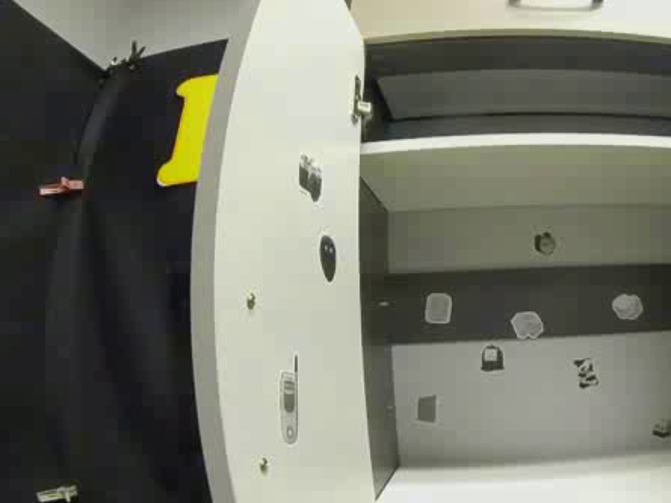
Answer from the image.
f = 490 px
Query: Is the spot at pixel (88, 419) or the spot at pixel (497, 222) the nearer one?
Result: Measured from the camera, the closer of the spot at pixel (88, 419) and the spot at pixel (497, 222) is the spot at pixel (497, 222).
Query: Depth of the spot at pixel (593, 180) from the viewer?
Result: The distance between the camera and the spot at pixel (593, 180) comes out to 22.6 inches.
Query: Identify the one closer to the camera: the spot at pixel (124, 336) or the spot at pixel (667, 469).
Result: Of the spot at pixel (124, 336) and the spot at pixel (667, 469), the camera is closer to the spot at pixel (667, 469).
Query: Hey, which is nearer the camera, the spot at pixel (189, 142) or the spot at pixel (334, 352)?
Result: When the spot at pixel (189, 142) and the spot at pixel (334, 352) are compared by distance to the camera, the closer is the spot at pixel (334, 352).
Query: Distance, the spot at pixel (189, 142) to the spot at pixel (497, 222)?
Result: The distance of the spot at pixel (189, 142) from the spot at pixel (497, 222) is about 26.5 inches.
